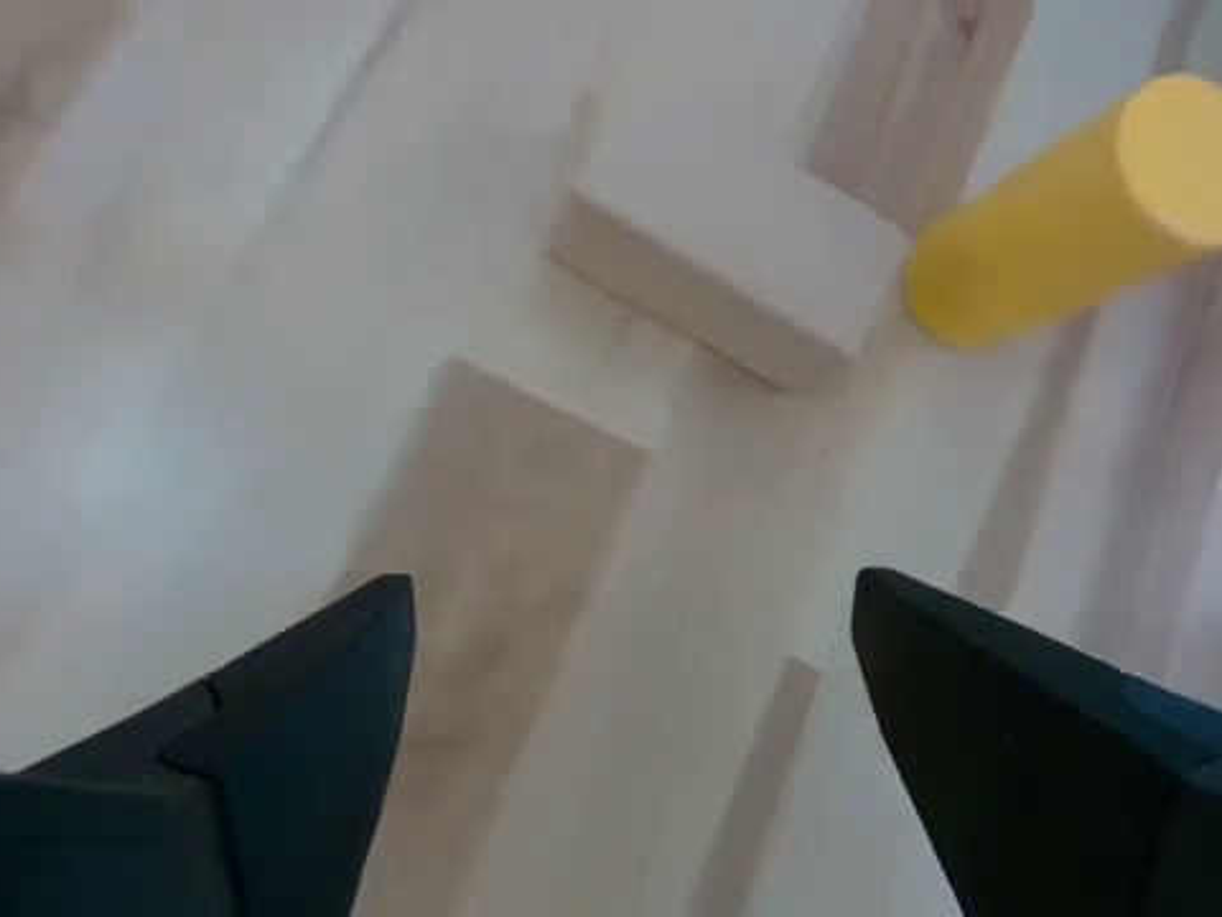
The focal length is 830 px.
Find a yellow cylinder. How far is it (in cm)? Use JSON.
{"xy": [1146, 192], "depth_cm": 13.1}
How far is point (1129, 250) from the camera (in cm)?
13.7
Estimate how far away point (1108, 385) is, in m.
0.196
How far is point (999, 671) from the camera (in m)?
0.076
